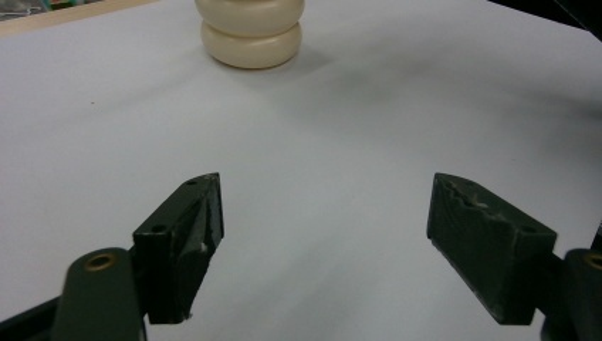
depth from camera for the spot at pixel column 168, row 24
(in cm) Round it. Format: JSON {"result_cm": 36}
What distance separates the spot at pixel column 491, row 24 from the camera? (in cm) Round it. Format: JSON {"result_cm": 43}
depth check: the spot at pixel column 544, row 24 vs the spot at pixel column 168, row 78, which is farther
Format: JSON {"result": "spot at pixel column 544, row 24"}
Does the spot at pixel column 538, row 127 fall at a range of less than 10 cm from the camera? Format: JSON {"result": false}
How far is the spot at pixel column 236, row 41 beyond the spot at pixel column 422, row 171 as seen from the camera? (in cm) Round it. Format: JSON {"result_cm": 5}
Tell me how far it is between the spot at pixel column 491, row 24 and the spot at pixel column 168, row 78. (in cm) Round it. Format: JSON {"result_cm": 44}
